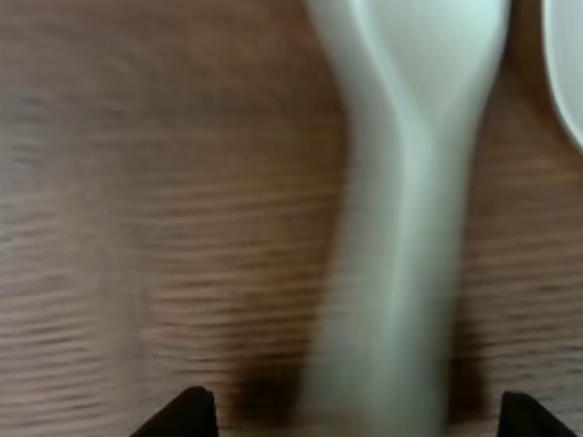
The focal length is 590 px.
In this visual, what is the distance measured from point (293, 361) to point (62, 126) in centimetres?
5.5

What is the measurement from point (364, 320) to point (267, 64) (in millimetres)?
46

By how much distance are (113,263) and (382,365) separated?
49mm

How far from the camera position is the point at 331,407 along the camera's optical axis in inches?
4.11

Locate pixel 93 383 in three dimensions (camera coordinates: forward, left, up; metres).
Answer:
(0.107, 0.034, -0.029)

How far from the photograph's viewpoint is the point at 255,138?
9.9 cm

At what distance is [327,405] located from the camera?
0.104 m

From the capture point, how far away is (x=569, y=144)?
95mm

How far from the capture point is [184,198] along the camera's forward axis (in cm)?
10.1

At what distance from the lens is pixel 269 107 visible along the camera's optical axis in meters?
0.098

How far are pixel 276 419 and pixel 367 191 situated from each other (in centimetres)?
4.3

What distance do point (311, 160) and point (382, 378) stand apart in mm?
40

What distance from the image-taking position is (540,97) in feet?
0.309

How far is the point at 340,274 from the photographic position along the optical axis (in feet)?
0.331

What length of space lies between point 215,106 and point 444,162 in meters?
0.039

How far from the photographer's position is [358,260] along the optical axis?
0.329 ft

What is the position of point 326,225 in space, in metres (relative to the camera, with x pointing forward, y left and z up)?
(0.100, -0.006, -0.001)

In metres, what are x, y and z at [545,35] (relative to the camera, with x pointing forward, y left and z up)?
(0.086, -0.039, 0.028)
